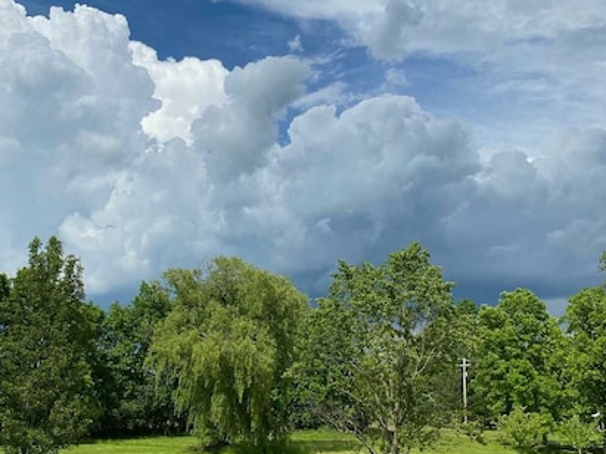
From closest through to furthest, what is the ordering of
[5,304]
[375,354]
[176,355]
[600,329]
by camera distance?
[5,304] < [375,354] < [176,355] < [600,329]

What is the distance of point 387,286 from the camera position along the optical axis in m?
35.2

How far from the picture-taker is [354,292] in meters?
35.4

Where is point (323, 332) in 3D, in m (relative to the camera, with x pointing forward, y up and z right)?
(35.77, -4.89, 0.92)

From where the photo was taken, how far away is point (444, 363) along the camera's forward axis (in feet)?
117

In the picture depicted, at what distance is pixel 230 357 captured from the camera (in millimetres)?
50848

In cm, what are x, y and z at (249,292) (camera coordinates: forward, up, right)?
(5402, -466, -380)

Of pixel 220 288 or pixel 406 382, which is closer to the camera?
pixel 406 382

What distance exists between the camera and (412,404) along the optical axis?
115ft

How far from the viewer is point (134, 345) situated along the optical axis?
77470mm

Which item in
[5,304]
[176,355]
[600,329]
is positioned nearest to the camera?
[5,304]

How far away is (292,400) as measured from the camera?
69774 millimetres

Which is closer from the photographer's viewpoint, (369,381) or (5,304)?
(5,304)

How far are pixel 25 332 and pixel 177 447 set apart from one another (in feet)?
122

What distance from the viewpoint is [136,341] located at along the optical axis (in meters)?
77.8

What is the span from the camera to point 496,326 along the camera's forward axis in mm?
72153

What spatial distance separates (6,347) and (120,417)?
5125cm

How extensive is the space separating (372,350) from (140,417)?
156 ft

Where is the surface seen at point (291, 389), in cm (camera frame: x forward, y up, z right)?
(5997, -1266, -99)

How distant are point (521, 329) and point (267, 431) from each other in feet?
93.4

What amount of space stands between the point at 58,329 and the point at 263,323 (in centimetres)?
2710

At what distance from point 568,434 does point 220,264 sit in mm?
26757

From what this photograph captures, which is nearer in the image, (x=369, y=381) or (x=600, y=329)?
(x=369, y=381)
